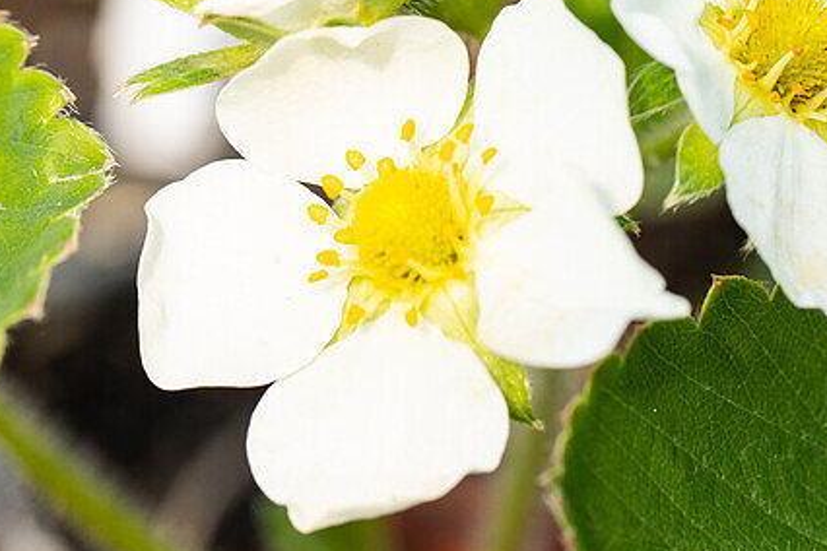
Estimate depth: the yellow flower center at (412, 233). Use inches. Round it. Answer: 6
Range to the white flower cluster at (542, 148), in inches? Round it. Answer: 6
